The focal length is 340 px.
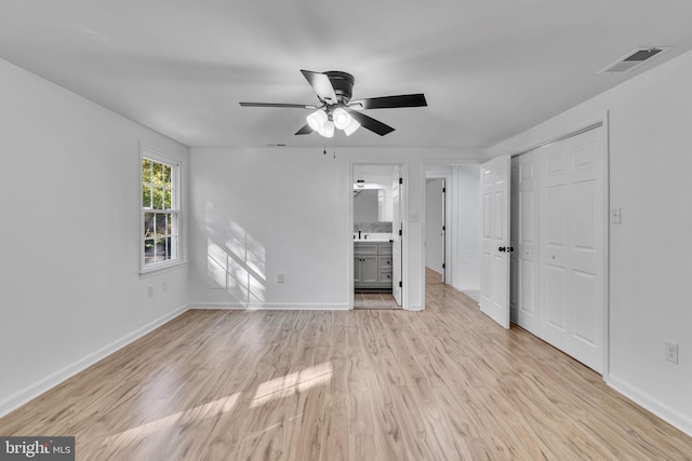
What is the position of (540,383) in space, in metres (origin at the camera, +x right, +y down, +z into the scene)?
(1.54, 1.22, 2.72)

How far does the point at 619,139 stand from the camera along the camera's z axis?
266cm

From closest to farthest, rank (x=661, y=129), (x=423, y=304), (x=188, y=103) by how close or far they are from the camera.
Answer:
(x=661, y=129), (x=188, y=103), (x=423, y=304)

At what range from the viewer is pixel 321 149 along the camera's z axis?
4957 millimetres

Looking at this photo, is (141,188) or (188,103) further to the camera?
(141,188)

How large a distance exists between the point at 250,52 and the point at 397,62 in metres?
0.93

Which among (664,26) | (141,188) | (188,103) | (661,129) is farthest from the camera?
(141,188)

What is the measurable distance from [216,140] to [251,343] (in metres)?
2.64

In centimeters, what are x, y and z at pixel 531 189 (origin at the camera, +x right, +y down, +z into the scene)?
(211, -47, 391)

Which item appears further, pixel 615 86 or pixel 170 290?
pixel 170 290

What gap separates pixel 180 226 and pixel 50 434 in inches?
122

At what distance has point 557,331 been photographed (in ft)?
11.4

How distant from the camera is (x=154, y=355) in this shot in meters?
3.27

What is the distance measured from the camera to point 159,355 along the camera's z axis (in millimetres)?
3264

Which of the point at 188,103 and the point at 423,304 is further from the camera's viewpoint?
the point at 423,304

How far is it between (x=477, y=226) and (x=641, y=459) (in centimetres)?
503

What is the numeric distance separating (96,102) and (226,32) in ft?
6.45

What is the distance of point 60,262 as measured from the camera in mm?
2748

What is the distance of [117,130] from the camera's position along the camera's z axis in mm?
3424

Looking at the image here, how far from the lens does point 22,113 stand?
2.45 meters

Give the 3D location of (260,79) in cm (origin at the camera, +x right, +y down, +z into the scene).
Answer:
(-63, -111, 252)

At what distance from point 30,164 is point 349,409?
2895mm

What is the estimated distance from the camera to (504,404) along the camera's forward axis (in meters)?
2.41
